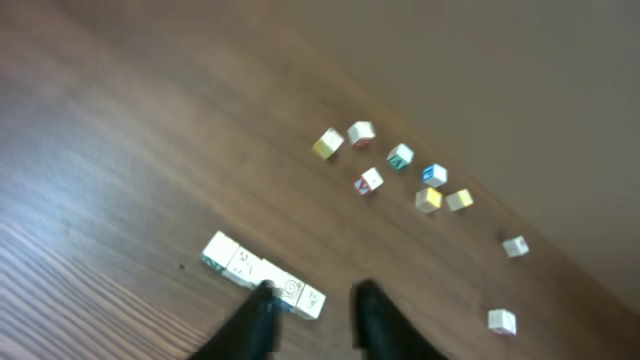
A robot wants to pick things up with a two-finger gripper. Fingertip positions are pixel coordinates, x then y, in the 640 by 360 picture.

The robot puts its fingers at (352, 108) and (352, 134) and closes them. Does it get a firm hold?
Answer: No

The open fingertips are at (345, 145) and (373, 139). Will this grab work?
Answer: Yes

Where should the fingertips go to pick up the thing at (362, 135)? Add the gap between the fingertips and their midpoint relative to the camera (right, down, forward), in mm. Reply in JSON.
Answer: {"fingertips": [[346, 142], [371, 142]], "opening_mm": 55, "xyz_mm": [66, -66, 560]}

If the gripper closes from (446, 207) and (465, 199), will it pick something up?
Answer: Yes

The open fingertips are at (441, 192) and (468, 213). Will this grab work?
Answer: Yes

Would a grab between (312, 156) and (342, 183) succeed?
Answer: No

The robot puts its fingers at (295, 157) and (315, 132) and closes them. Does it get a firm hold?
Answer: No

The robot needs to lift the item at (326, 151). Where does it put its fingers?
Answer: [[313, 135], [336, 156]]

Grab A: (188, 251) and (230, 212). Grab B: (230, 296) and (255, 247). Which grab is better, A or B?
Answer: B

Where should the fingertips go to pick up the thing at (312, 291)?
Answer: [[223, 298], [289, 263]]

